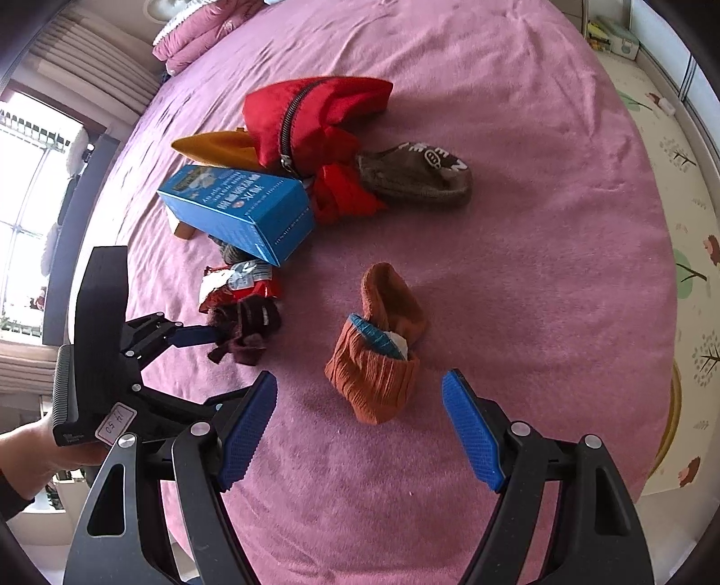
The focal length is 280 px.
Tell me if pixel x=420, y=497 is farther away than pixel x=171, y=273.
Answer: No
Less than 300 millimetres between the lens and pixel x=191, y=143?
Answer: Yes
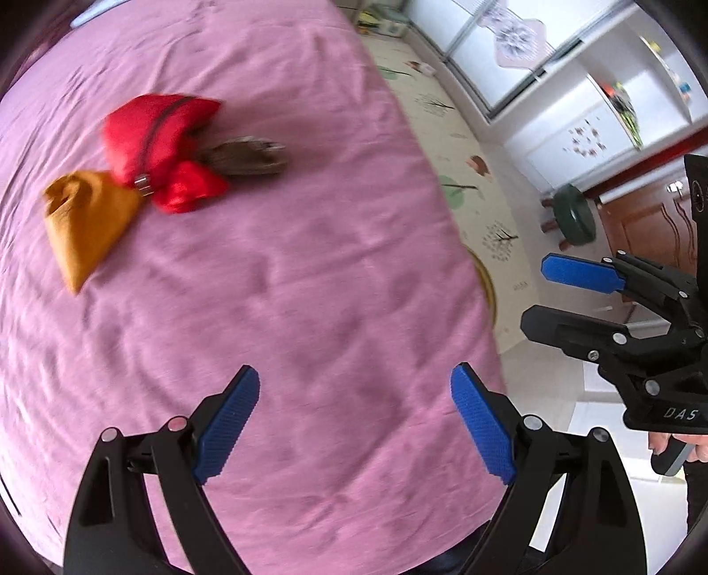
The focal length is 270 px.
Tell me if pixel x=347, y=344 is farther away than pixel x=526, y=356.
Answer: No
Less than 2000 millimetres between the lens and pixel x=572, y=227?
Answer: Yes
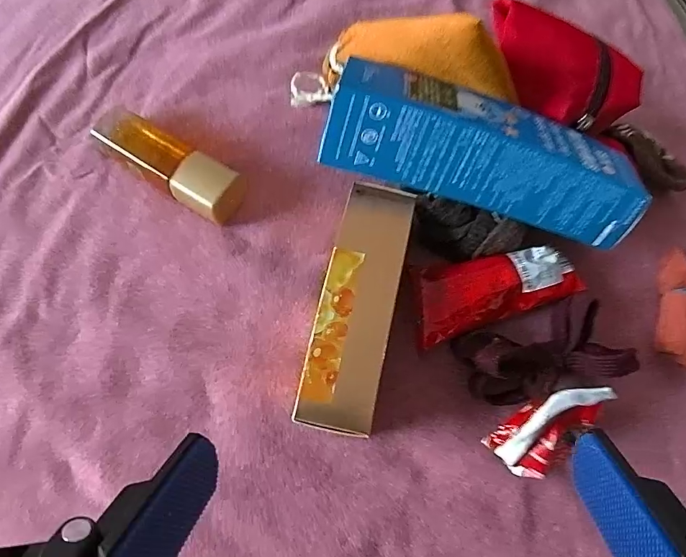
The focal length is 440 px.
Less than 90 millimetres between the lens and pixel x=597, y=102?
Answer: No
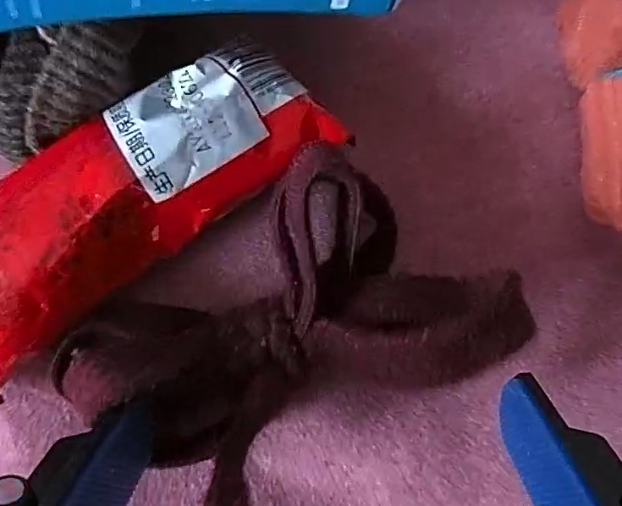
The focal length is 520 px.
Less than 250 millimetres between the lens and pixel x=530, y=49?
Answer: Yes
